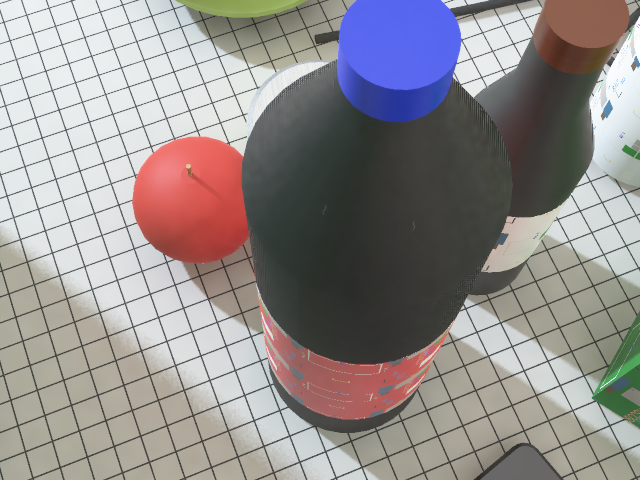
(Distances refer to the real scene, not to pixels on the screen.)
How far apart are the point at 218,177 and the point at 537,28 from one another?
0.670ft

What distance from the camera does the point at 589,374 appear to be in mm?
514

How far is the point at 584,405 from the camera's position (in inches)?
20.00

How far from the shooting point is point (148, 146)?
0.562 m

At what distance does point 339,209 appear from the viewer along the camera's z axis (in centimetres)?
26.3

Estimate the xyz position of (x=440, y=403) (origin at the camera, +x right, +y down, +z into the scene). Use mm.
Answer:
(66, 90, 507)

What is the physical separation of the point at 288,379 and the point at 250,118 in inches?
6.62

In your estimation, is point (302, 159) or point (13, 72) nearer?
point (302, 159)

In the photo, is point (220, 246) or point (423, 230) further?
point (220, 246)

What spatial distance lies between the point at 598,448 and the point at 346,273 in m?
0.283

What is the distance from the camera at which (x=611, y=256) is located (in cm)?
54.0

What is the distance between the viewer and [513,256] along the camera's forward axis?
473mm

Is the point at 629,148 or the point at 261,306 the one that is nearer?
the point at 261,306

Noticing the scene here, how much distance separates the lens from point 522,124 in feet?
1.230

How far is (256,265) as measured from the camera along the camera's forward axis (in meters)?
0.332

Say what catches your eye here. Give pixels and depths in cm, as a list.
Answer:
- bottle (371, 214): 26.1 cm

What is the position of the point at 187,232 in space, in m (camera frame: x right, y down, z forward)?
(-0.069, -0.004, 0.484)

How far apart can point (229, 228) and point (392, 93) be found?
27.6 cm
